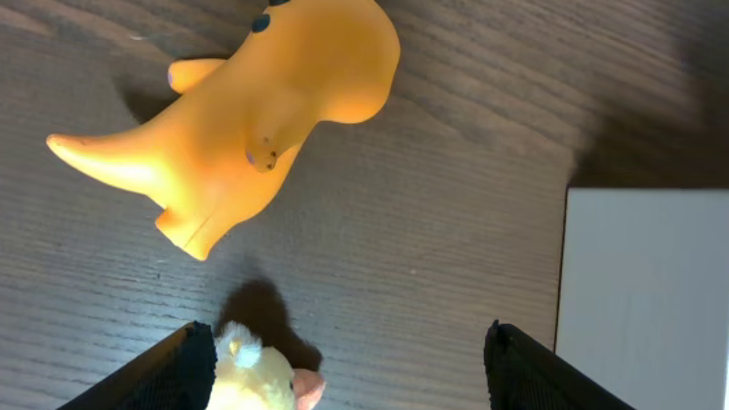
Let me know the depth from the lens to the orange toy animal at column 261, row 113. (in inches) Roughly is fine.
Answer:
~6 in
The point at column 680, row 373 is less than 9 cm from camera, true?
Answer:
No
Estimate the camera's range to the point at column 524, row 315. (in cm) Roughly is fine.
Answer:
~28 cm
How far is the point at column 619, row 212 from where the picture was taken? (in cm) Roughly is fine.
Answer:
~24 cm
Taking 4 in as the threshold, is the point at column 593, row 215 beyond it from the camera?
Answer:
Yes
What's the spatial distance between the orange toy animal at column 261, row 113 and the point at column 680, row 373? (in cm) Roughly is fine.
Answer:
~22 cm
